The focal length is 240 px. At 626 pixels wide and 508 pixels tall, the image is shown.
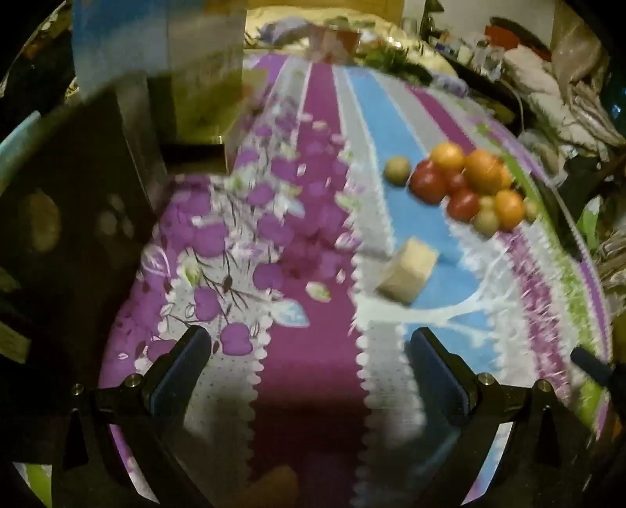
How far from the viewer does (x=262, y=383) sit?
0.309ft

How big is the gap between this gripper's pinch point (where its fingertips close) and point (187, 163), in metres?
0.139

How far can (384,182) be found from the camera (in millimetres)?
182

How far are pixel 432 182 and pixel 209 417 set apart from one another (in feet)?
0.681

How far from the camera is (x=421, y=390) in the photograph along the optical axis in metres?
0.099

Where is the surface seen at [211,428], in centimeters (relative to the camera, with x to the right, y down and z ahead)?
(-4.4, 7.3, 7.9)

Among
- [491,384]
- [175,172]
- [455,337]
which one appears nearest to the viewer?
[491,384]

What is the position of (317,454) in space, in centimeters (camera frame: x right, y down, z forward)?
(0.2, 8.4, 7.9)

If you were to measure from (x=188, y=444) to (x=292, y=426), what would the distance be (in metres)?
0.049

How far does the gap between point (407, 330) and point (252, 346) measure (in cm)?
7.9

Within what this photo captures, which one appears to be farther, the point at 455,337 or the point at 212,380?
the point at 455,337

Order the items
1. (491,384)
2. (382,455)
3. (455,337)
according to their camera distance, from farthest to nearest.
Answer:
(455,337)
(382,455)
(491,384)

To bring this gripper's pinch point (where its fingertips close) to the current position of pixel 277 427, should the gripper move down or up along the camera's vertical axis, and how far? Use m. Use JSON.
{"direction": "down", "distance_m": 0.036}

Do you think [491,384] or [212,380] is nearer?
[491,384]

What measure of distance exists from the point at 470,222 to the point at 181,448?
248 mm

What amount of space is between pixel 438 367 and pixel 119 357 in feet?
0.489

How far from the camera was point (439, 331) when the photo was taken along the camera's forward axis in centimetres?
11.9

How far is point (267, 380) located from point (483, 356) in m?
0.128

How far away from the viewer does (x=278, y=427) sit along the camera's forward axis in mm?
85

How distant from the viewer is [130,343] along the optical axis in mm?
92

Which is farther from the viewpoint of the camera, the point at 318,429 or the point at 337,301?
the point at 337,301

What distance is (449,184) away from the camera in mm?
172

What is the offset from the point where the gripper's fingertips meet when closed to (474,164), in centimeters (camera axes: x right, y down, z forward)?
(14.2, -11.9, 3.2)

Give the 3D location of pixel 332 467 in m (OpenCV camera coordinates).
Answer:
(0.009, 0.091, 0.076)

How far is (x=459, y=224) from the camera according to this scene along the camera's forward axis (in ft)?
0.559

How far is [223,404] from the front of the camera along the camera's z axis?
86mm

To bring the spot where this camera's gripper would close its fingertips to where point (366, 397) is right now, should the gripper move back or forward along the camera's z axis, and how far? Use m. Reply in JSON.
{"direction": "back", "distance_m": 0.034}
